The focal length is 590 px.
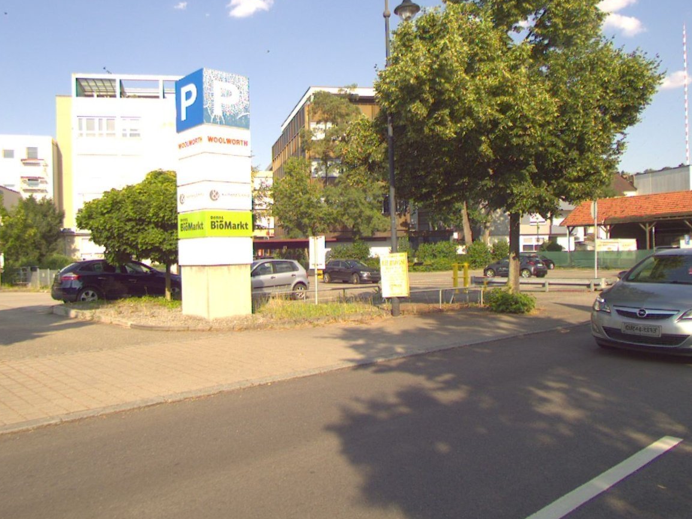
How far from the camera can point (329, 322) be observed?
1101 cm

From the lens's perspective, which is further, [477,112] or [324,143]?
[324,143]

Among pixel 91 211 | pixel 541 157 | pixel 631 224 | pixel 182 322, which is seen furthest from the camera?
pixel 631 224

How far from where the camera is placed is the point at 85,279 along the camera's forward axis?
16.2 meters

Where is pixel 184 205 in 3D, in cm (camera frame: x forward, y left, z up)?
(1118, 313, 101)

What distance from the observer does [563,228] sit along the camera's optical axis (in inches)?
2955

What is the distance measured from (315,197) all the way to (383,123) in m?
51.8

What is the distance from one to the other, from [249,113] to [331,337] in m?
4.69

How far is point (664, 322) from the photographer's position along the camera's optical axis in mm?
8104

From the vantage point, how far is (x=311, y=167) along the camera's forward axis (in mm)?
64576

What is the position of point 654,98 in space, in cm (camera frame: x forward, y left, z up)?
(1262, -614, 313)

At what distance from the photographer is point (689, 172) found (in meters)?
83.3

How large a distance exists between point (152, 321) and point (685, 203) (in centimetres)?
5501

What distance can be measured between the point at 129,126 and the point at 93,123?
10.6 ft

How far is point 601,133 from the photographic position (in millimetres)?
12368

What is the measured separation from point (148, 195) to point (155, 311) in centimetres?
290

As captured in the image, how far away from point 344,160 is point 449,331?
15.7ft

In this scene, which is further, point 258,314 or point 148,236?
point 148,236

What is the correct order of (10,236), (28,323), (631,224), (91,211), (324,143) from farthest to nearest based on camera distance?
(631,224) > (324,143) > (10,236) > (91,211) > (28,323)

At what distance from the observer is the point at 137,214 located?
44.1ft

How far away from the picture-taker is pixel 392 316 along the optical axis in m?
12.0

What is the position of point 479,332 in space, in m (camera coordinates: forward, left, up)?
(10.08, -2.16, -1.14)

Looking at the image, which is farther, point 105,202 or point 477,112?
point 105,202
